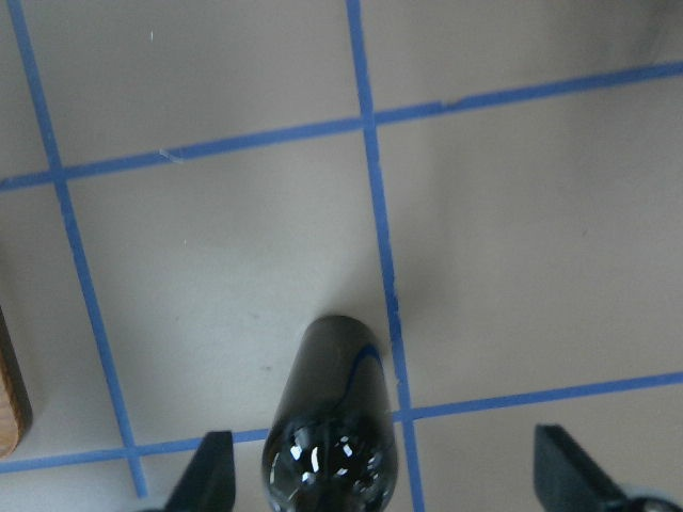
What's the z-distance of the surface at (x=606, y=59) from the camera? Answer in a sentence. In this image, the depth of the surface at (x=606, y=59) is roughly 0.352 meters.
Is the surface at (x=634, y=382) less than 0.7 meters out from the lens? Write 1 for yes and 0 for no. 1
How far is the surface at (x=289, y=349) from me, looking through this camera? Answer in a sentence. Relative to the camera, the surface at (x=289, y=349) sits at a depth of 0.404 meters.
Tell me how far into the scene the surface at (x=83, y=434) sits, measured from the camera. Answer in a sentence. The camera is separated from the surface at (x=83, y=434) by 0.425 meters.
I want to know how far the surface at (x=276, y=314) is from the camera. Answer in a sentence. Along the camera's viewing axis, the surface at (x=276, y=314) is 0.398 meters out.
Is the surface at (x=177, y=414) less than 0.6 meters out from the lens? Write 1 for yes and 0 for no. 1
Could you estimate how far the surface at (x=266, y=61) is from the camera? Answer in a sentence. The photo places the surface at (x=266, y=61) at a depth of 0.357 meters.
